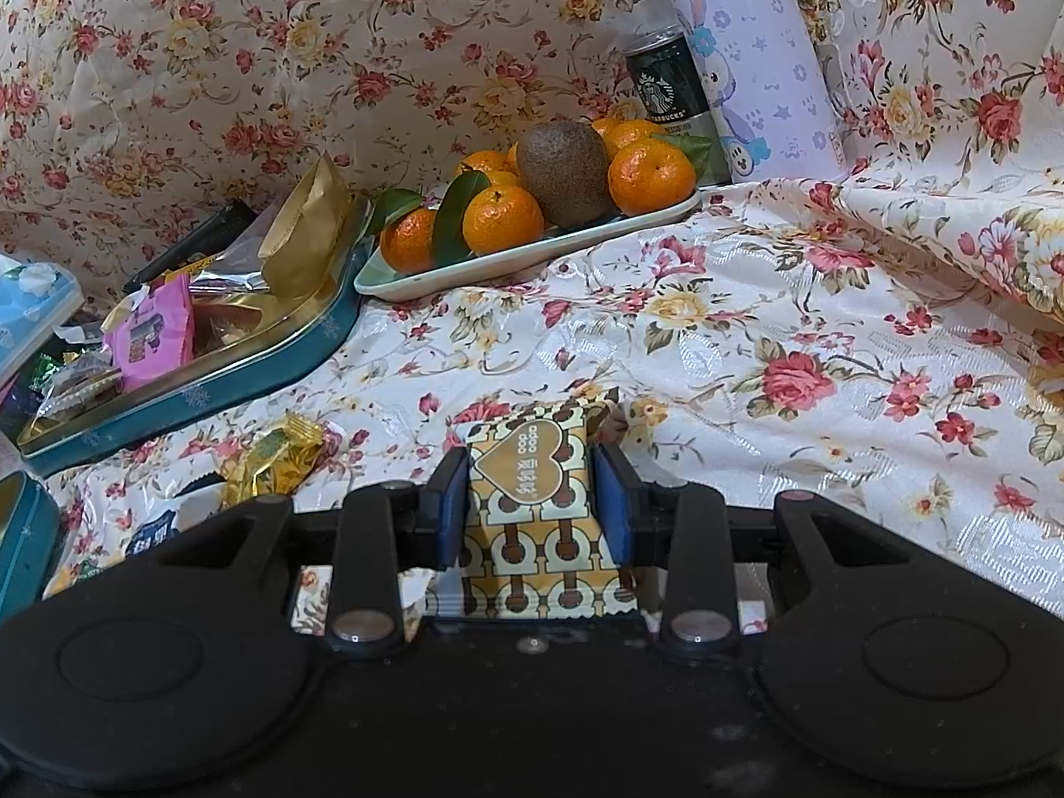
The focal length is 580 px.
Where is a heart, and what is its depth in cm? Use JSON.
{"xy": [525, 464], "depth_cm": 13.0}
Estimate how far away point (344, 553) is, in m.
0.069
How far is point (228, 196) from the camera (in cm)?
40.4
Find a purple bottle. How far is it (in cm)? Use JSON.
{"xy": [746, 31], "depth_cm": 23.4}
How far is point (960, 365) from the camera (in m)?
0.140
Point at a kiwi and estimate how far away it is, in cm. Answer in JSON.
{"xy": [545, 193], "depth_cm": 28.7}
